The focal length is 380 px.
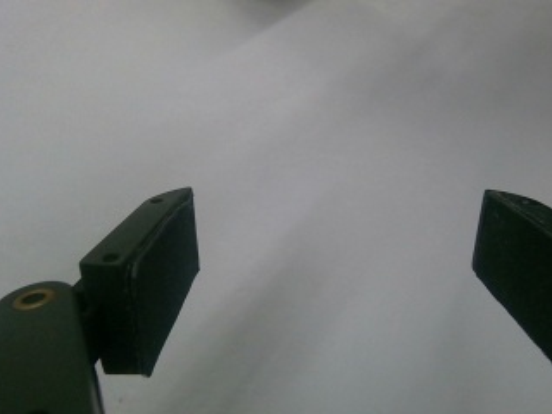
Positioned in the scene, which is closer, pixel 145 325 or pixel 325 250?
pixel 145 325

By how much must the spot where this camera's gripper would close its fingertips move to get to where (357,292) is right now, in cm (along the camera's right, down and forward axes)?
(2.0, 3.6, 5.3)

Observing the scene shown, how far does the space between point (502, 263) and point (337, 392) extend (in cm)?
8.6

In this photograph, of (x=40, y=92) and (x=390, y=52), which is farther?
(x=390, y=52)

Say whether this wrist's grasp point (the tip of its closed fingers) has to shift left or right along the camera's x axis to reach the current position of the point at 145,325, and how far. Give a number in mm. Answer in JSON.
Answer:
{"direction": "left", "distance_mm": 42}

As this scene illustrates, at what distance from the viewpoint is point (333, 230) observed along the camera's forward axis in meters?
0.179

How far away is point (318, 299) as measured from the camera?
160 mm

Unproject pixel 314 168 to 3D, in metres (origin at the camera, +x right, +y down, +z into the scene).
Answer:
(0.021, -0.020, 0.196)

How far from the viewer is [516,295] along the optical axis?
8.2cm

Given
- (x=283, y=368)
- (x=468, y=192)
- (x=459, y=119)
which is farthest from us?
(x=459, y=119)

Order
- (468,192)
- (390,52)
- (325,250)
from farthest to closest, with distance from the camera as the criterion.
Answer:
(390,52) → (468,192) → (325,250)

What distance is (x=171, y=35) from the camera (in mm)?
237

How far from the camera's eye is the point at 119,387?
136 millimetres

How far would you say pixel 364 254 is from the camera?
17.4 centimetres

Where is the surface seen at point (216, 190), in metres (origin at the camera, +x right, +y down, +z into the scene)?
(-0.028, -0.008, 0.183)

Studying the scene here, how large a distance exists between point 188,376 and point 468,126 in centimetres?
20.8

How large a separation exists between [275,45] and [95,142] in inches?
4.99

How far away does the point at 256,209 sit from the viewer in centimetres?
18.0

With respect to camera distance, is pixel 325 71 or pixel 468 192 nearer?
pixel 468 192

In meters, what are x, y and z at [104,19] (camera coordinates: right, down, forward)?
(-0.106, -0.116, 0.238)

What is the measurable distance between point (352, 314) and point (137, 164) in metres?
0.123

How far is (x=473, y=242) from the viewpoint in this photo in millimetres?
183

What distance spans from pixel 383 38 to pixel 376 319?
20.0 cm

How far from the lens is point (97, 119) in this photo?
0.197 metres

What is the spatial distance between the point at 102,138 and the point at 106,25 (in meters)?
0.092

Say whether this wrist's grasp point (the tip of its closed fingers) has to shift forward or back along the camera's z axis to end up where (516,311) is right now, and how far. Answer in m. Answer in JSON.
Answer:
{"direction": "back", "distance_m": 0.028}

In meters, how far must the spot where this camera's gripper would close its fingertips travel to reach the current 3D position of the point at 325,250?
0.065
